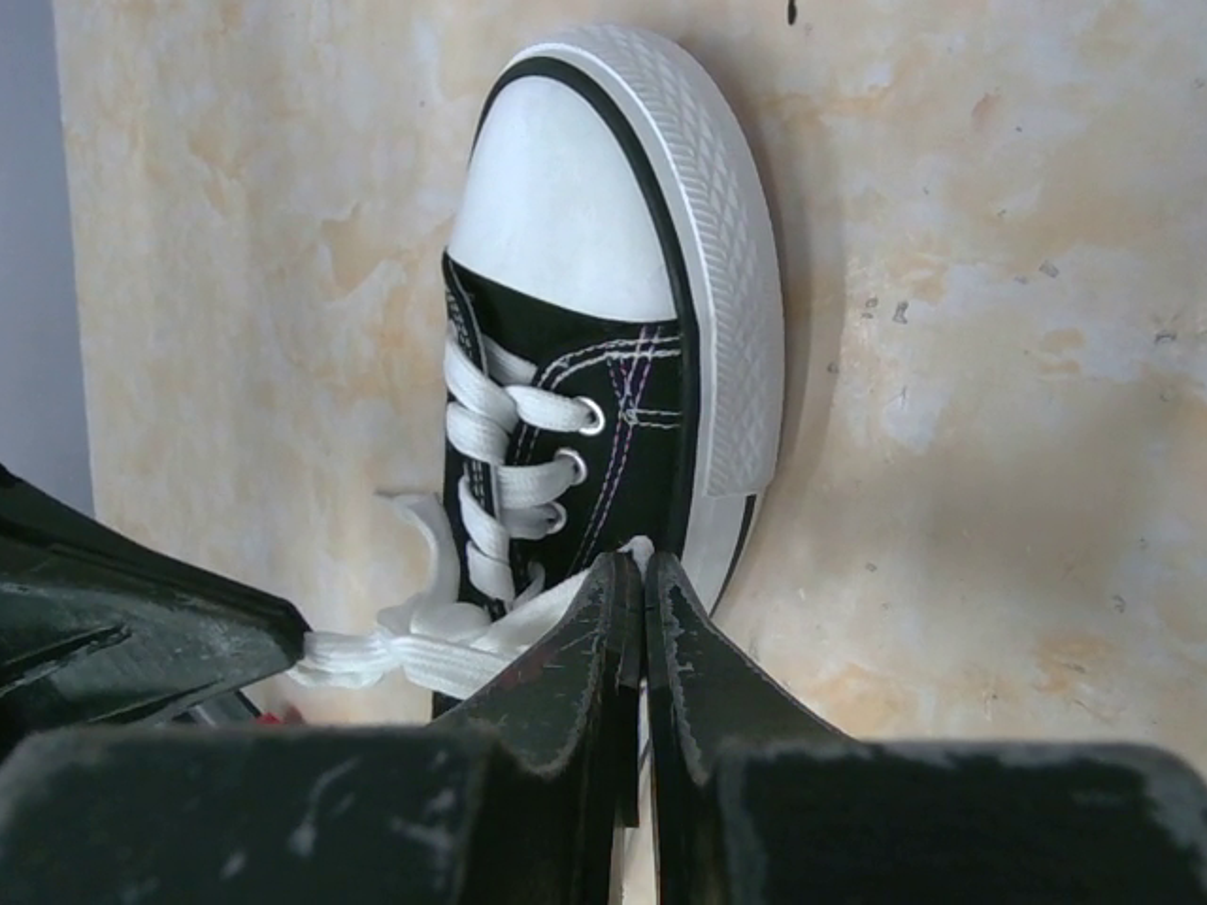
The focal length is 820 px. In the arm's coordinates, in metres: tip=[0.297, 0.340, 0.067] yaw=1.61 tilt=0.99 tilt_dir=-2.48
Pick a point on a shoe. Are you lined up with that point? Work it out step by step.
Shoe: pixel (615, 344)
Going straight down, the gripper lands at: (793, 527)
Gap right in the picture ~ -0.019 m
Gap up in the picture ~ 0.042 m
Picture right, in the arm's axes = (cos(yaw), sin(yaw)) = (cos(1.61), sin(1.61)) = (-0.039, 0.999)
Picture up, in the arm's axes = (-sin(yaw), cos(yaw)) = (-0.999, -0.039)
Move = gap right * picture right + gap up * picture up = -0.019 * (-0.039, 0.999) + 0.042 * (-0.999, -0.039) = (-0.041, -0.021) m
New position = tip + move = (0.297, 0.340) + (-0.041, -0.021) = (0.256, 0.319) m
Length of the move = sqrt((-0.041)**2 + (-0.021)**2) = 0.046 m
Lined up (within 0.02 m)? 0.046 >= 0.02, so no
